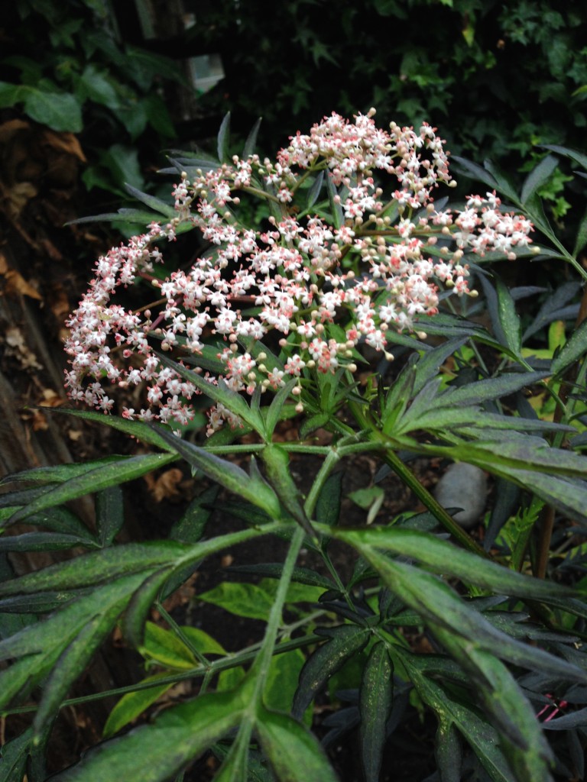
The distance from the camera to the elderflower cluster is 33.3 centimeters.
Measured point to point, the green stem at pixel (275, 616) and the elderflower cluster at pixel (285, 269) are 11.9 centimeters apart.
